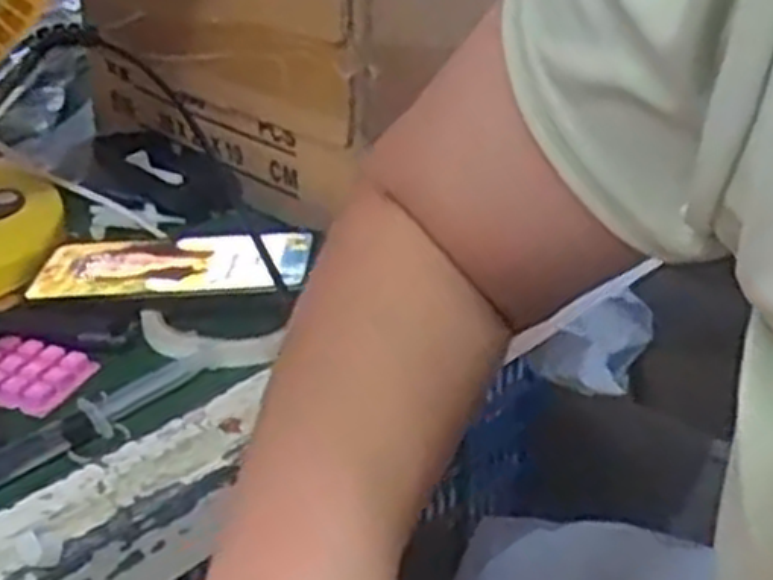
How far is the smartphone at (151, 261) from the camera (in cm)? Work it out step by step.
Edge pixels: (36, 274), (311, 259)
Actual size across the view ~ 15.9 cm
Size in the image = sqrt((311 - 36)**2 + (274 - 259)**2) = 275 px
Focal length ~ 1080 px
Distance from the camera = focal length * actual size / size in the image = 1080 * 15.9 / 275 = 62.4 cm
